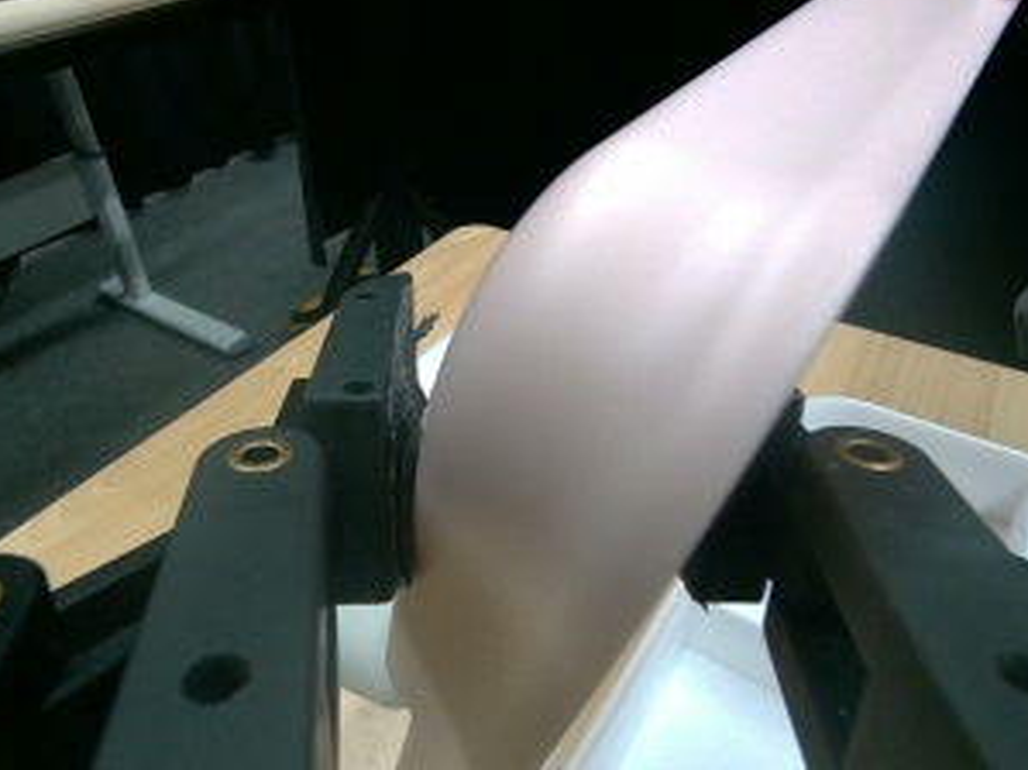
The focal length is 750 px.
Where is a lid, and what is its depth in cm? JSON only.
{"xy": [668, 342], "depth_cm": 6.9}
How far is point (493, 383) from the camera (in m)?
0.078
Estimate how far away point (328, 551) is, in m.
0.067
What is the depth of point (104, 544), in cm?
40.1
